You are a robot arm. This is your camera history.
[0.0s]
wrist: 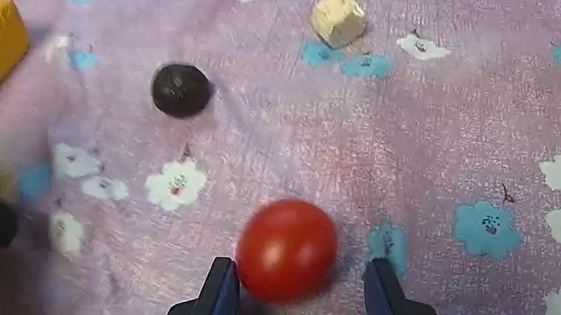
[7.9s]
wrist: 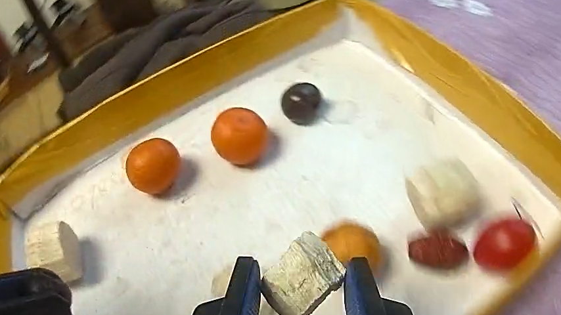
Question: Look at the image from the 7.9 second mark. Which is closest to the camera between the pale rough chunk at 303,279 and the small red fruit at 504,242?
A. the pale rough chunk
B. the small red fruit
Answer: A

